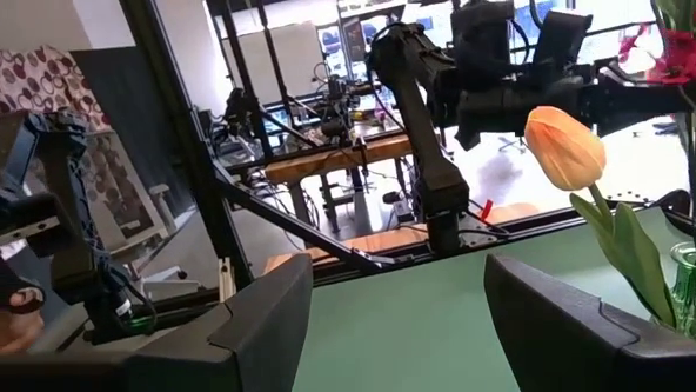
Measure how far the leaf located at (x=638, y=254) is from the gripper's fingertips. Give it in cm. 15.2
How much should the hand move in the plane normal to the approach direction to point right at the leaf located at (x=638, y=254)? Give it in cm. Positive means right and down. (12.6, 3.5)
